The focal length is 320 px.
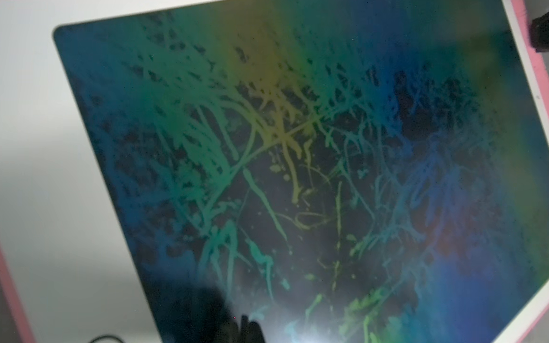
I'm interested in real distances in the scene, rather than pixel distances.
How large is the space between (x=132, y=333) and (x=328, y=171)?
0.08 m

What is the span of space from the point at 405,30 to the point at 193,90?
0.10 m

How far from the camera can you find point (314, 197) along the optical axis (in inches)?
4.46

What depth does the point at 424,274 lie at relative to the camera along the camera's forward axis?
0.14 m

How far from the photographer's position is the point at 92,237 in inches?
3.07

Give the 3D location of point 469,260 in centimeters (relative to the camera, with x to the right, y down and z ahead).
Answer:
(8.7, 3.7, 15.2)

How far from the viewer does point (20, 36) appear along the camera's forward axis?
0.243ft

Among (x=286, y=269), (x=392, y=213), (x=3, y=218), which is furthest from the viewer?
(x=392, y=213)

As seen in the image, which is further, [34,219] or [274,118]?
[274,118]

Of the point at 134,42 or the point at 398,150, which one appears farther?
the point at 398,150

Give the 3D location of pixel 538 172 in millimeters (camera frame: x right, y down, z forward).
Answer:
(143, 0, 186)

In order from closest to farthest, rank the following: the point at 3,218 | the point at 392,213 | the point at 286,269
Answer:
the point at 3,218
the point at 286,269
the point at 392,213

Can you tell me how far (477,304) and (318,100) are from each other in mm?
114

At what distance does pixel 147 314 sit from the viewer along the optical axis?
0.08 m

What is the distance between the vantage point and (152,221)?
0.280ft

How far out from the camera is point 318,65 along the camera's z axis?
0.393 ft

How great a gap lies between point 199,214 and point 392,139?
0.284ft

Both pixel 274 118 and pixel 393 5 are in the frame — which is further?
pixel 393 5

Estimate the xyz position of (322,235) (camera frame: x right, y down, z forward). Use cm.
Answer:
(1.6, 2.0, 11.3)

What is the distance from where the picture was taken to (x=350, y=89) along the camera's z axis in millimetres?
127

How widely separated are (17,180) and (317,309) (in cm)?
9.3

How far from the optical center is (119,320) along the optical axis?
79 mm
